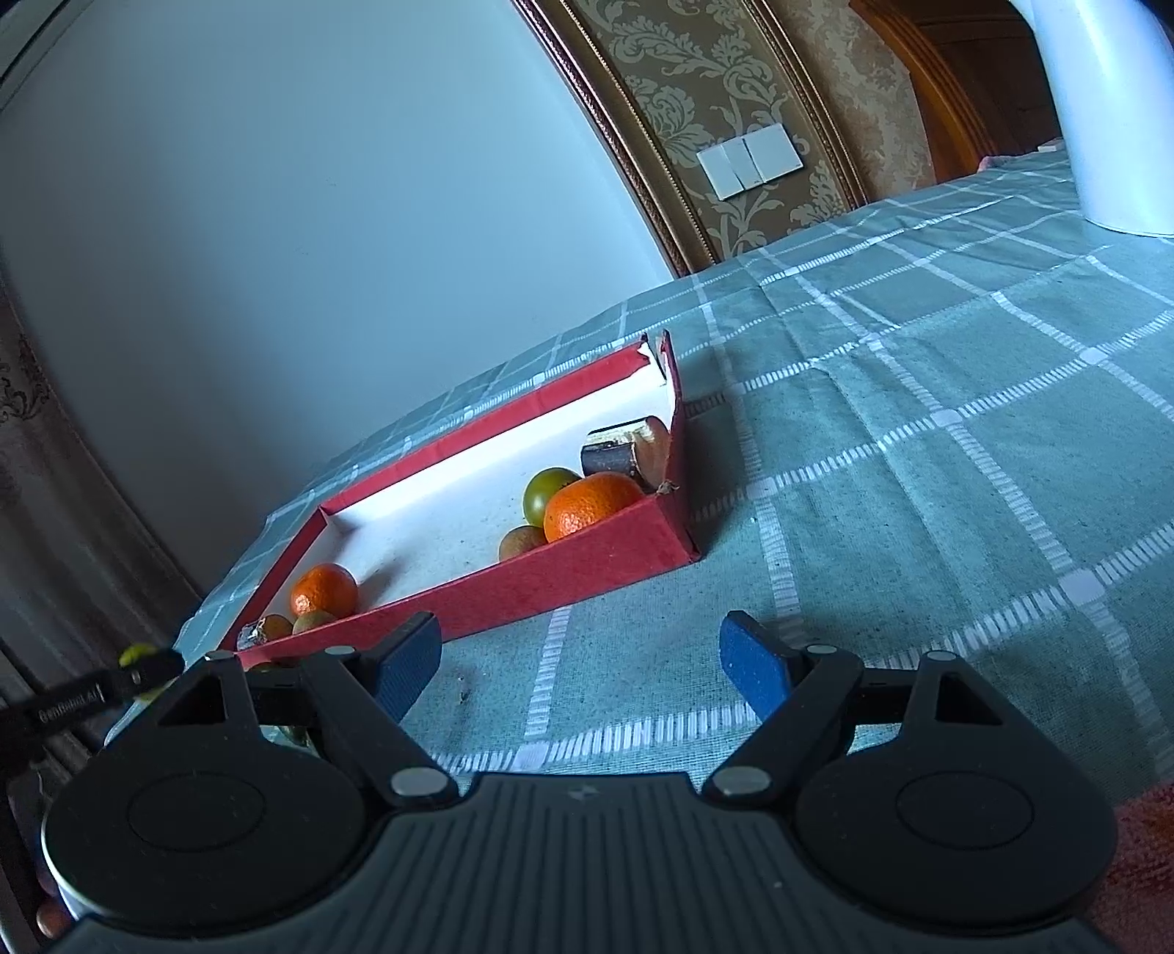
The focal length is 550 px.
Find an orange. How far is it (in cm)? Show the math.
Pixel: (601, 494)
Opposite edges: (544, 520), (634, 480)
Apparent size = sqrt((634 - 544)^2 + (520 - 480)^2) = 98 px
Real size: about 4.0 cm
Depth = focal length * real size / apparent size = 550 * 4.0 / 98 = 22.4 cm
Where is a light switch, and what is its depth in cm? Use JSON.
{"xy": [772, 150], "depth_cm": 74.6}
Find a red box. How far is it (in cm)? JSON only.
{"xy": [417, 531], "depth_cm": 36.6}
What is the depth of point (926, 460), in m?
0.18
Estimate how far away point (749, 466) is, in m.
0.24
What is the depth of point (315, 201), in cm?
78.2
